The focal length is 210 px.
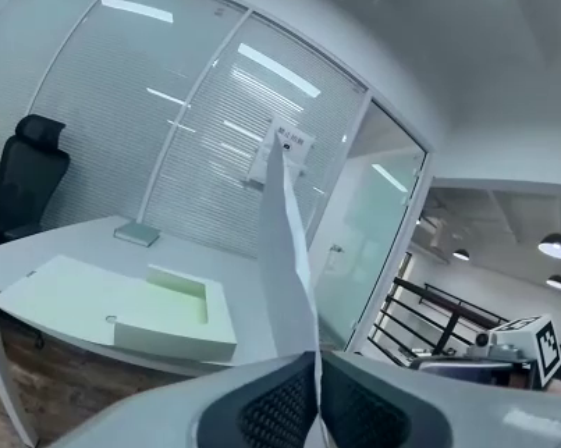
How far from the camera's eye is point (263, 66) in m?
1.36

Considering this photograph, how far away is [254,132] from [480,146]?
7.018ft

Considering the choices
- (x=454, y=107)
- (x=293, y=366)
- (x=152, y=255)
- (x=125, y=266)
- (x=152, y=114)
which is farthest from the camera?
(x=454, y=107)

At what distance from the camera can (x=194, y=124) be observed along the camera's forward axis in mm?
1296

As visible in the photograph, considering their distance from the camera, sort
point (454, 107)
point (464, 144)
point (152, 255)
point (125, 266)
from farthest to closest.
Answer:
point (454, 107) > point (464, 144) > point (152, 255) > point (125, 266)

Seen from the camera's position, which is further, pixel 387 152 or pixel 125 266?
pixel 387 152

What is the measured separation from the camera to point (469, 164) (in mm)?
1553

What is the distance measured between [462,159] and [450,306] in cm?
150.4

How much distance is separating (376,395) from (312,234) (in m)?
1.57

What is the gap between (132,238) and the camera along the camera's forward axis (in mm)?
912

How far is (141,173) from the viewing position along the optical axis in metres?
1.25

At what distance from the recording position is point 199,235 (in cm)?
138.4

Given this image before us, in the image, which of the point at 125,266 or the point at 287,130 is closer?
the point at 125,266

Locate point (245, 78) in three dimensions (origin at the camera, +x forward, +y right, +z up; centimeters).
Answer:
(133.9, -26.6, 99.5)

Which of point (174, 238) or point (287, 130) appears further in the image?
point (287, 130)

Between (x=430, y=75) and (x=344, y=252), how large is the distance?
89.55 inches

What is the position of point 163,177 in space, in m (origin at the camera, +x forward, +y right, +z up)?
(1.286, -0.736, 0.299)

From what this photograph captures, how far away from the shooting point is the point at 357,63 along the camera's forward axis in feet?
4.98

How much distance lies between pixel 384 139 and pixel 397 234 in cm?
96.8

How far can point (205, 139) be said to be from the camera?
1329 mm

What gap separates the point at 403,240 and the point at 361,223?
0.47 m

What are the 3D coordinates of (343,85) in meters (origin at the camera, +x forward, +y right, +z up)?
(1.530, 0.462, 1.146)

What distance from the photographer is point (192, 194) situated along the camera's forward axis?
134.7cm
